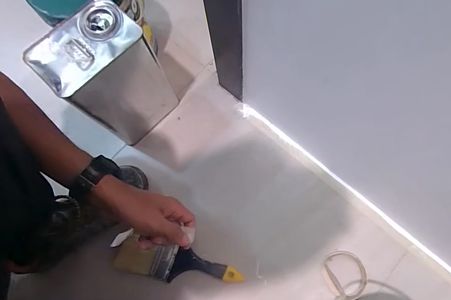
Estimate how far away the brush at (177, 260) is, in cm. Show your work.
Edges: (111, 244), (243, 281)
Real size across the view: about 27.1 cm
Apparent size = sqrt((243 - 111)^2 + (281 - 244)^2) = 137 px
Focal length: about 280 px
Depth = focal length * real size / apparent size = 280 * 27.1 / 137 = 55.4 cm
